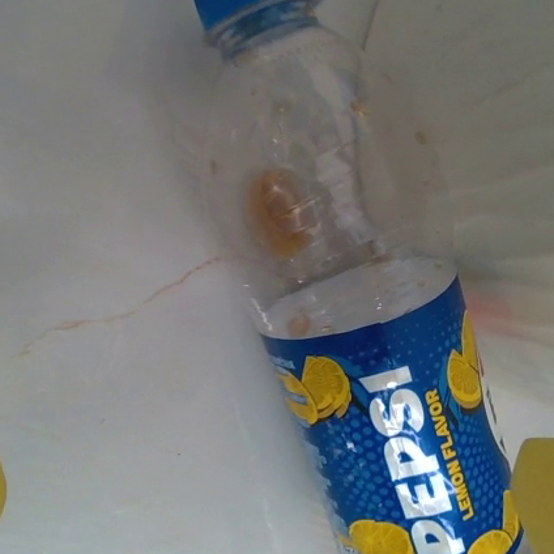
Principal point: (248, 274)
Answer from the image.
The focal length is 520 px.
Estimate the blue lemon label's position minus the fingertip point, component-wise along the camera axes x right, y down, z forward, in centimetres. (3.2, -0.5, 2.8)
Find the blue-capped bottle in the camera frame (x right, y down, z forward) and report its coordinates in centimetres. (1.8, -2.1, 12.8)
